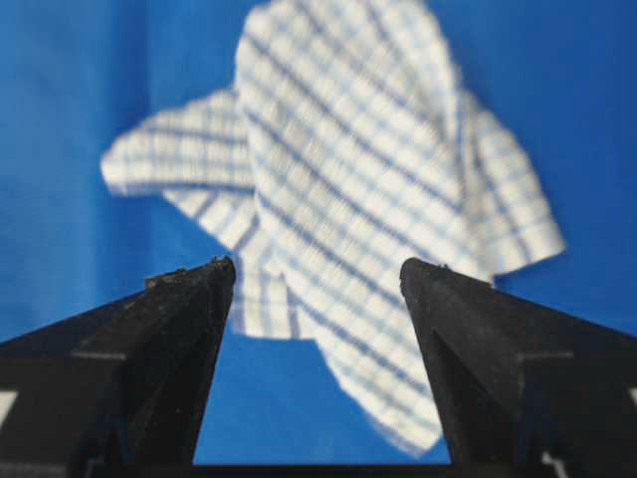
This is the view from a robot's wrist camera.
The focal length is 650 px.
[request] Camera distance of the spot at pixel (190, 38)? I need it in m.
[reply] 0.348
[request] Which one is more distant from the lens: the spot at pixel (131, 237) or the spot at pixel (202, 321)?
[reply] spot at pixel (131, 237)
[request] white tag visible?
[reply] nope
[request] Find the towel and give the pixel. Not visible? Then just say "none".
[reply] (348, 190)
